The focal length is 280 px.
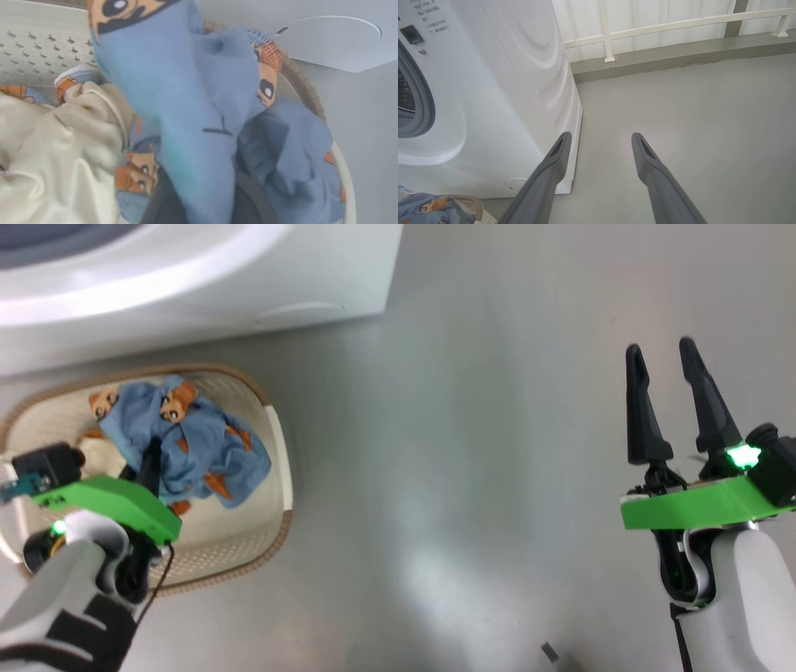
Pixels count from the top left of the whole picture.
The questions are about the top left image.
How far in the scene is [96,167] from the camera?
0.174 m

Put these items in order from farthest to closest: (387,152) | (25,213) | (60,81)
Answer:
(387,152)
(60,81)
(25,213)

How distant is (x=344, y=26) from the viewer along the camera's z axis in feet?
0.785

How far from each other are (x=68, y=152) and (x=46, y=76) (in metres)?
0.076

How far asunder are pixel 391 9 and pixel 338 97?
17.7cm

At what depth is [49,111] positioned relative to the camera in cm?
20.6

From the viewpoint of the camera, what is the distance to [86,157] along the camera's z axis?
173mm

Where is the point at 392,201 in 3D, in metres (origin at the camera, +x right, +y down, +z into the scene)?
(0.259, 0.121, 0.367)

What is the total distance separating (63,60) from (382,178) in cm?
40.3

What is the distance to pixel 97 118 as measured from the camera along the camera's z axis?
19.5 centimetres

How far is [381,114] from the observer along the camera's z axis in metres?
0.387

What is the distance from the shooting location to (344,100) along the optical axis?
36.8 centimetres

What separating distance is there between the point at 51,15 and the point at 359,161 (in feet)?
1.234

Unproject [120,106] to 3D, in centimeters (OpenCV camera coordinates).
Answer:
(-5.7, -0.4, 20.9)

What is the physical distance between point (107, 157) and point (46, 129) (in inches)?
1.75

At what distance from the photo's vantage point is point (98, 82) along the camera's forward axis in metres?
0.222

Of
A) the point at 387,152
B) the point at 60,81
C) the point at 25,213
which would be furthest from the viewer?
the point at 387,152

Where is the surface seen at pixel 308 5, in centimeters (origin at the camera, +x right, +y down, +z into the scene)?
(8.6, -8.3, 20.8)

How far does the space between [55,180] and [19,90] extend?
0.284ft

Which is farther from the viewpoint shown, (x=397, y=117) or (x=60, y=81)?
(x=397, y=117)

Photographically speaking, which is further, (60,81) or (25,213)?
(60,81)

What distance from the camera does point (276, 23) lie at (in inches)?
9.52

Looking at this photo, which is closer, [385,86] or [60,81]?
[60,81]
